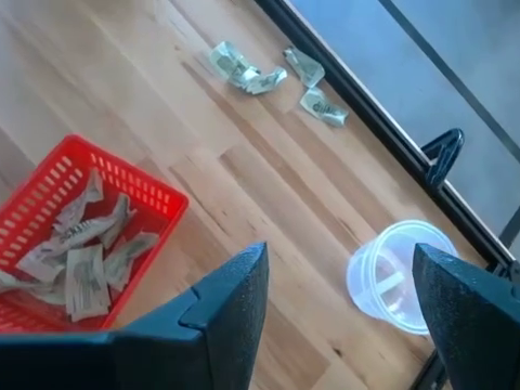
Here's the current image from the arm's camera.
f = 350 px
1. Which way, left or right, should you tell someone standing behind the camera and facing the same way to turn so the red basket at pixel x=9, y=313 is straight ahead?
left
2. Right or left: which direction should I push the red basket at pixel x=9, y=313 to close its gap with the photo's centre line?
right
